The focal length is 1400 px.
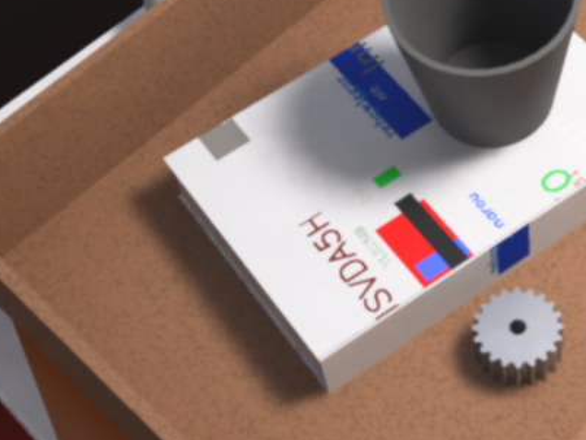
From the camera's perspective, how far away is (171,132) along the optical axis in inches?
28.51

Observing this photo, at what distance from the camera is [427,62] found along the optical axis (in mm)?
574

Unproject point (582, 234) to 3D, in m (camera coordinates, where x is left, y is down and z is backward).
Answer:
(-0.137, 0.007, -0.652)

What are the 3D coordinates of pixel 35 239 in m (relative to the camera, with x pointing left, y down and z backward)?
(0.126, 0.009, -0.700)

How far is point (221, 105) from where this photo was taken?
72.9cm

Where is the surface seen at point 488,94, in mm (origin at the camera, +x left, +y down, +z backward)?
(-83, -53, -585)

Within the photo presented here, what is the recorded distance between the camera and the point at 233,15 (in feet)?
2.334

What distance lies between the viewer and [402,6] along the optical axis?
2.008ft

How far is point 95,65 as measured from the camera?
662 millimetres

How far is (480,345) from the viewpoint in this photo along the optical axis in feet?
2.002

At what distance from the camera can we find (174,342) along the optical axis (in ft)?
2.149

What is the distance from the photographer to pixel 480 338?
60.9 centimetres
